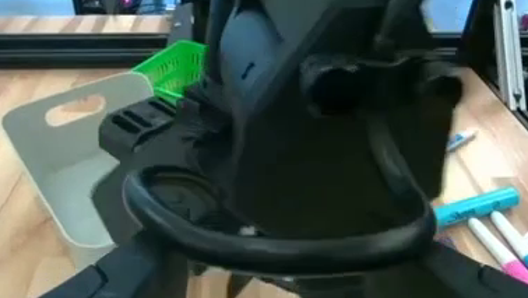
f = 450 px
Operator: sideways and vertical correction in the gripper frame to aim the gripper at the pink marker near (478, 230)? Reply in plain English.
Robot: It's 19.5 centimeters right and 13.6 centimeters down in the gripper's frame.
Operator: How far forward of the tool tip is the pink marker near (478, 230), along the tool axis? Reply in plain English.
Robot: About 23.9 centimeters, forward only.
